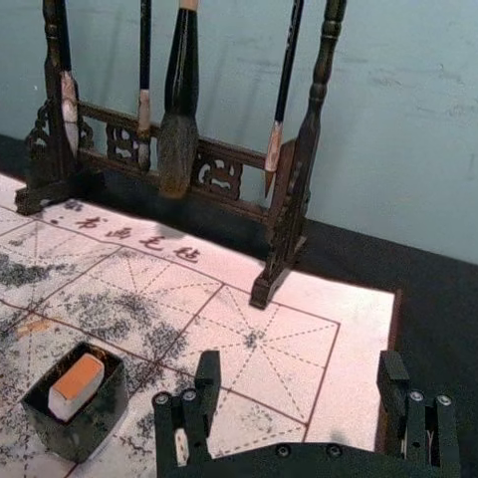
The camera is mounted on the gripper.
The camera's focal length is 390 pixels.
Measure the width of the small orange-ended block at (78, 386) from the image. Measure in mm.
About 17mm across.

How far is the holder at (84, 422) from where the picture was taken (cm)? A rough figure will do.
Somewhere near 18cm.

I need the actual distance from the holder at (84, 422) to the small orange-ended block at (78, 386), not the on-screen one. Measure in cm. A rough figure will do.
Somewhere around 2cm.

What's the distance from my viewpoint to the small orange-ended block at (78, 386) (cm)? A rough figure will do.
I'd say 17cm.

